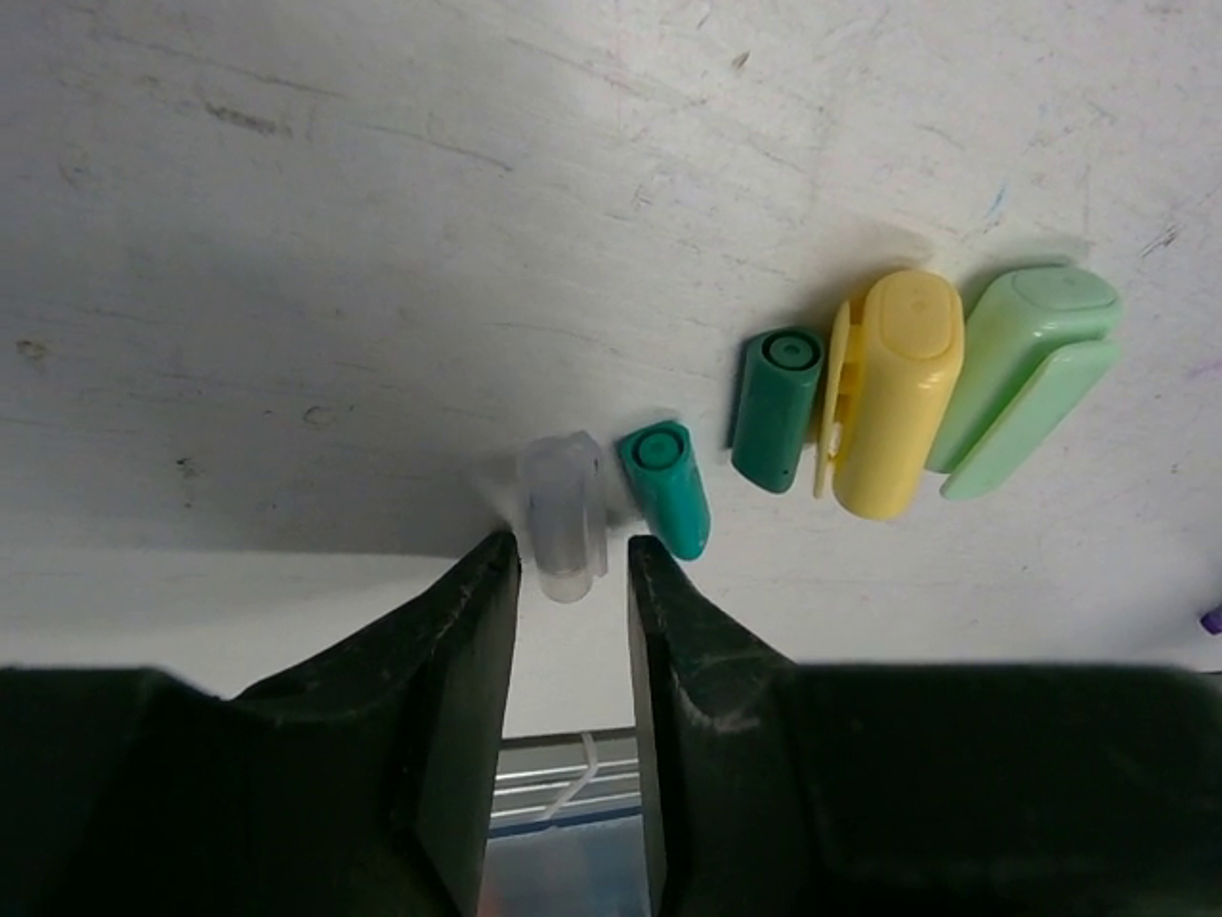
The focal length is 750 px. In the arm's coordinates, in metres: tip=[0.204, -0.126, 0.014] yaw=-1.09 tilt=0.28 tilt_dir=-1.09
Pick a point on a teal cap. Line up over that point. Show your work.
Teal cap: at (665, 488)
Going straight down, the gripper lands at: (569, 550)
Error right in the picture ≈ 0.016 m
Error up in the picture ≈ 0.023 m
Picture right, in the arm's axes = (cos(yaw), sin(yaw)) = (cos(-1.09), sin(-1.09)) = (0.462, -0.887)
Picture up, in the arm's axes = (-sin(yaw), cos(yaw)) = (0.887, 0.462)
Move = error right * picture right + error up * picture up = 0.016 * (0.462, -0.887) + 0.023 * (0.887, 0.462) = (0.028, -0.004) m
Target = tip + move = (0.204, -0.126) + (0.028, -0.004) = (0.232, -0.130) m
Length of the move = sqrt(0.028^2 + (-0.004)^2) = 0.028 m
Lined up already (within 0.02 m)? 0.028 >= 0.02, so no
